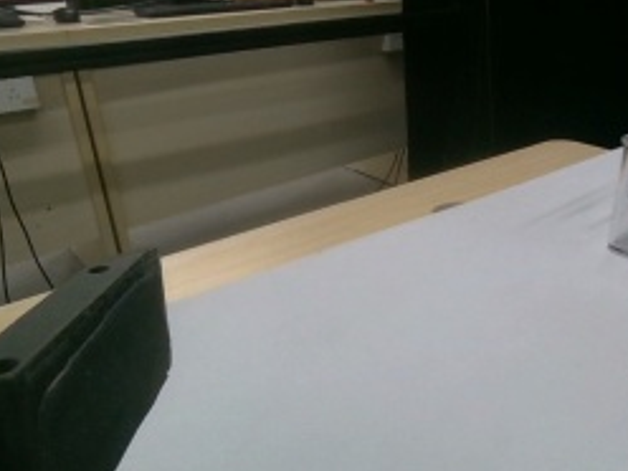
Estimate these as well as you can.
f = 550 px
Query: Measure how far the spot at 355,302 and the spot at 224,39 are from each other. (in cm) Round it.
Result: Roughly 85 cm.
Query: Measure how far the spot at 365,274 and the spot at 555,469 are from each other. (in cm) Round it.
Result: Roughly 16 cm.
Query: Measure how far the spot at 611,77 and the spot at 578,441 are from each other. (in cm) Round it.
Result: Roughly 103 cm.
